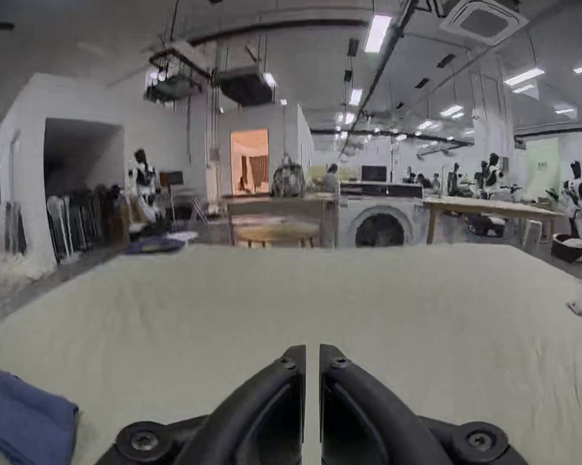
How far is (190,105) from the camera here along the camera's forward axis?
550.4cm

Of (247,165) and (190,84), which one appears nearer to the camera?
(190,84)

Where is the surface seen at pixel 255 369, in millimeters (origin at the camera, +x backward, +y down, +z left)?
(-339, 227, 62)

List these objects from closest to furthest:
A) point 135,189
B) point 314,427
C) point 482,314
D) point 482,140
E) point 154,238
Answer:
point 314,427
point 482,314
point 154,238
point 135,189
point 482,140

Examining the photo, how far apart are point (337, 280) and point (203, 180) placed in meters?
6.008

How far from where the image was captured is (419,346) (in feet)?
1.171

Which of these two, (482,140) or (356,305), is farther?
(482,140)

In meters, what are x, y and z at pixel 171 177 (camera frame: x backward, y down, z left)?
(-5.072, -1.337, 2.893)

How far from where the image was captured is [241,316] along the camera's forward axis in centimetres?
49.7

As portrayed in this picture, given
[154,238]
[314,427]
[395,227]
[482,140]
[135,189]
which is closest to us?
[314,427]

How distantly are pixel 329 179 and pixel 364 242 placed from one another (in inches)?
184.61

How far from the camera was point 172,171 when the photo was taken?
516.1cm

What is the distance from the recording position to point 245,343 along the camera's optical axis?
0.407 metres

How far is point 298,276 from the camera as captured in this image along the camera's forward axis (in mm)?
718

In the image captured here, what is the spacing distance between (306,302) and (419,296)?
303 millimetres

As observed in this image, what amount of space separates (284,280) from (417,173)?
8351 millimetres

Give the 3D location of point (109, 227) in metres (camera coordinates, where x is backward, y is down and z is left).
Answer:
(-3.665, -0.140, 3.564)

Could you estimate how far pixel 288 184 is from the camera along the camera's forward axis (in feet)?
5.625

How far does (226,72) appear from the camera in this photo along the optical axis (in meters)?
4.527

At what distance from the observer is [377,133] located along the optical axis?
7.450 meters

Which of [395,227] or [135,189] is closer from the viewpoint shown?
[395,227]

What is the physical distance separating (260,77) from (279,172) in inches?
173.03

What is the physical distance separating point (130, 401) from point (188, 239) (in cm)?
171.6
